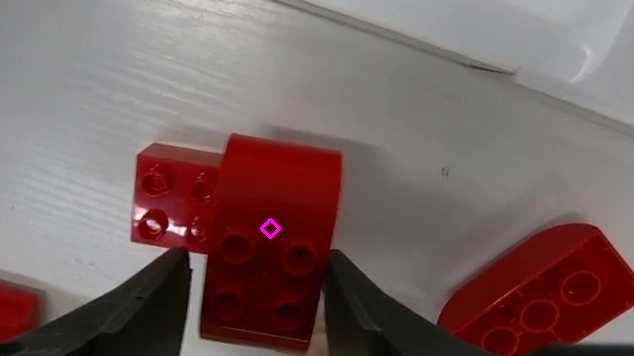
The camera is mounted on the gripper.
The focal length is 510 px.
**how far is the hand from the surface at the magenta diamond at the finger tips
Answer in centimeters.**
1.8

